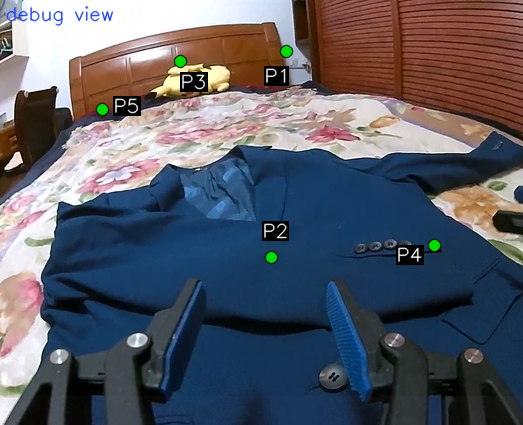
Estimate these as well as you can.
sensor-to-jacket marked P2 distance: 26 cm
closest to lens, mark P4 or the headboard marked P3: mark P4
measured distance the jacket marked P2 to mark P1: 200 cm
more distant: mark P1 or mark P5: mark P1
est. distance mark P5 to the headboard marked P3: 58 cm
